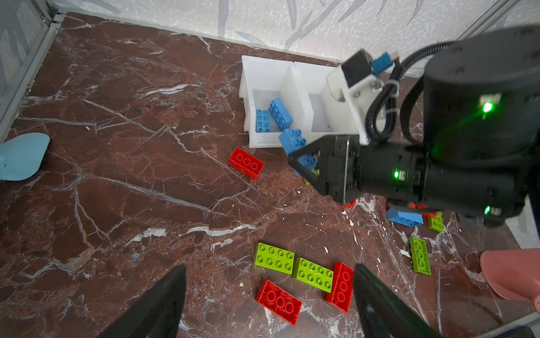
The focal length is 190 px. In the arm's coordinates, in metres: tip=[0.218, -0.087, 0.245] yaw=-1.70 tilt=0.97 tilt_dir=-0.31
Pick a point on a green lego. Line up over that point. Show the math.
Green lego: pixel (308, 272)
Going straight down, the gripper lands at: (227, 276)
Offset right in the picture ≈ 0.130 m
Offset up in the picture ≈ 0.005 m
Picture right, in the arm's axes = (cos(yaw), sin(yaw)) = (cos(-1.70), sin(-1.70)) = (-0.129, -0.992)
Picture up, in the arm's axes = (-sin(yaw), cos(yaw)) = (0.992, -0.129)
Move = offset right × picture right + offset up × picture up = 0.130 × (-0.129, -0.992) + 0.005 × (0.992, -0.129) = (-0.012, -0.130) m
Target = tip + move = (0.218, -0.087) + (-0.012, -0.130) = (0.206, -0.217) m
Distance to move = √((-0.012)² + (-0.130)²) = 0.131 m
Lined up already (within 0.02 m)? 0.131 ≥ 0.02, so no
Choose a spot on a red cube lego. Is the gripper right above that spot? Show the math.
Red cube lego: pixel (274, 298)
Going straight down, the gripper lands at: (227, 276)
Offset right in the picture ≈ 0.070 m
Offset up in the picture ≈ -0.027 m
Picture right, in the arm's axes = (cos(yaw), sin(yaw)) = (cos(-1.70), sin(-1.70)) = (-0.129, -0.992)
Picture up, in the arm's axes = (-sin(yaw), cos(yaw)) = (0.992, -0.129)
Move = offset right × picture right + offset up × picture up = 0.070 × (-0.129, -0.992) + (-0.027) × (0.992, -0.129) = (-0.036, -0.066) m
Target = tip + move = (0.218, -0.087) + (-0.036, -0.066) = (0.182, -0.153) m
Distance to move = √((-0.036)² + (-0.066)²) = 0.075 m
Lined up (within 0.02 m)? 0.075 ≥ 0.02, so no
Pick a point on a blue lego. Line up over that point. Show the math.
Blue lego: pixel (407, 218)
Going straight down, the gripper lands at: (227, 276)
Offset right in the picture ≈ 0.368 m
Offset up in the picture ≈ 0.100 m
Picture right, in the arm's axes = (cos(yaw), sin(yaw)) = (cos(-1.70), sin(-1.70)) = (-0.129, -0.992)
Picture up, in the arm's axes = (-sin(yaw), cos(yaw)) = (0.992, -0.129)
Move = offset right × picture right + offset up × picture up = 0.368 × (-0.129, -0.992) + 0.100 × (0.992, -0.129) = (0.052, -0.378) m
Target = tip + move = (0.218, -0.087) + (0.052, -0.378) = (0.270, -0.465) m
Distance to move = √(0.052² + (-0.378)²) = 0.382 m
Lined up already (within 0.02 m)? 0.382 ≥ 0.02, so no
